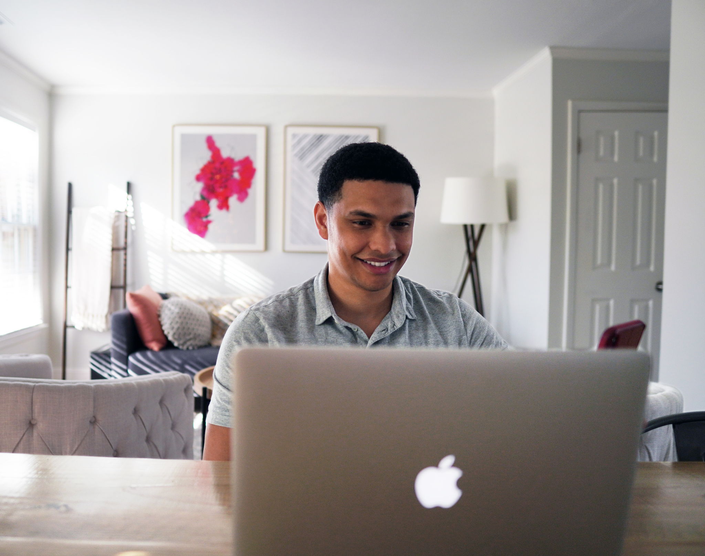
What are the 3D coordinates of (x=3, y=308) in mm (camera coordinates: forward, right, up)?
(4055, -2614, -229)

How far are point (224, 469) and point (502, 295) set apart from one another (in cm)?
411

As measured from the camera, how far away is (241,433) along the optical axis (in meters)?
0.55

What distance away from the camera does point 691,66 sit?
2.36 metres

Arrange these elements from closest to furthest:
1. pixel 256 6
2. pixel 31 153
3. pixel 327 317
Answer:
pixel 327 317, pixel 256 6, pixel 31 153

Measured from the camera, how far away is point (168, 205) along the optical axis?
480 centimetres

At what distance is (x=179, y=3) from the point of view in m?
2.98

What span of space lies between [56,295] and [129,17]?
2675mm

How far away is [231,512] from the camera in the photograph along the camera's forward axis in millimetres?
785

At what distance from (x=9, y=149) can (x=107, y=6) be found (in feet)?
5.74

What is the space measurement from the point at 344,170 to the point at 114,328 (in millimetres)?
3248

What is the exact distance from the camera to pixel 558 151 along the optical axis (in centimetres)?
377

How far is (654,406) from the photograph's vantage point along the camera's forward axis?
5.22 feet

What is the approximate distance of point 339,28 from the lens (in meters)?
3.35

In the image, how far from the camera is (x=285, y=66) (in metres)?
4.15

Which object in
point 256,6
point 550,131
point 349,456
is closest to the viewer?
point 349,456

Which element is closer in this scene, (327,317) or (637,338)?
(327,317)

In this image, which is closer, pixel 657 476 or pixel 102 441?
pixel 657 476

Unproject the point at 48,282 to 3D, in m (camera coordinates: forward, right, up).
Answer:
(4.78, -2.68, -0.04)

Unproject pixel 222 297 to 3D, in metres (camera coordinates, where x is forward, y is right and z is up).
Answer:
(4.55, -1.10, -0.16)

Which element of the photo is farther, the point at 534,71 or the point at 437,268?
the point at 437,268

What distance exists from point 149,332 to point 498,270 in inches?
116

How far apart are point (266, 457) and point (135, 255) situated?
15.3 ft
